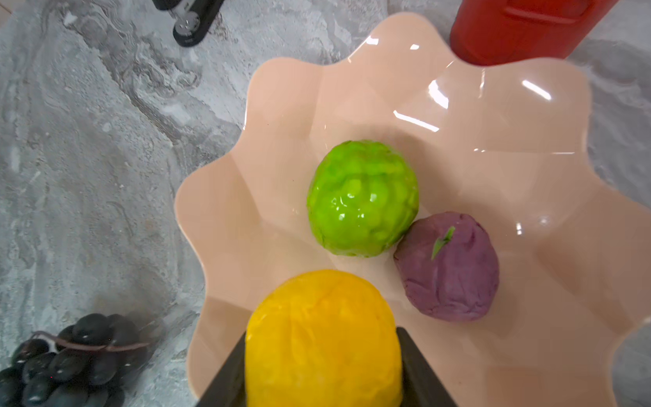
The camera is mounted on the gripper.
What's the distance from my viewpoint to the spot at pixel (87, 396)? 0.166 m
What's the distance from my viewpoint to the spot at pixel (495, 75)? 0.161 m
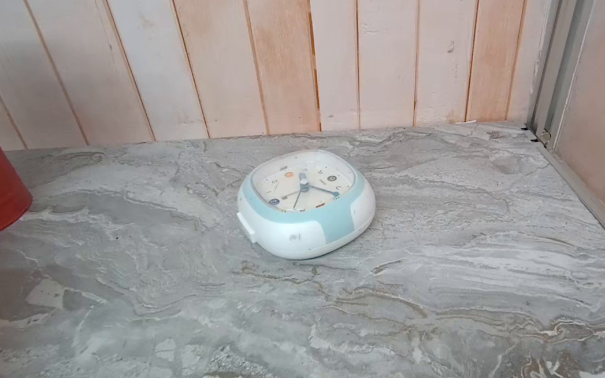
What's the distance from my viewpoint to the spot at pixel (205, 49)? 0.466 m
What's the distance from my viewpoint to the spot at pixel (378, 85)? 0.468 m
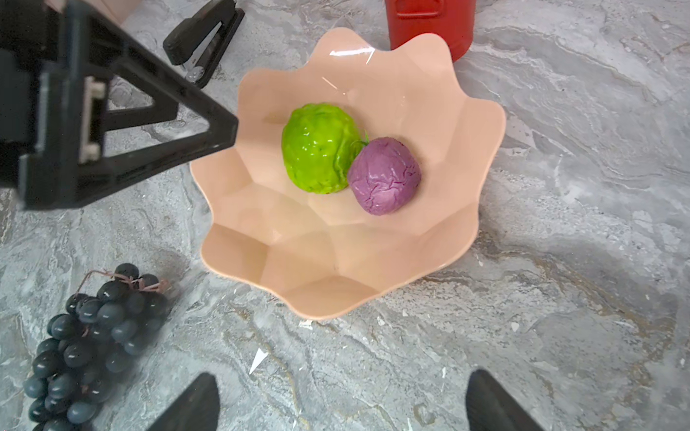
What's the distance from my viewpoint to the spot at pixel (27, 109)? 0.104 m
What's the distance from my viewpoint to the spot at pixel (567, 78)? 0.307 m
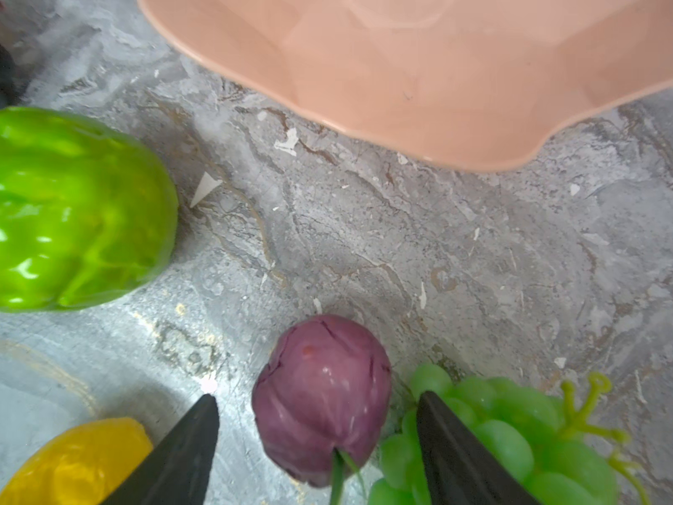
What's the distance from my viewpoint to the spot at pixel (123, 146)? 0.097 m
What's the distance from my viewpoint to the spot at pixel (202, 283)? 0.140 m
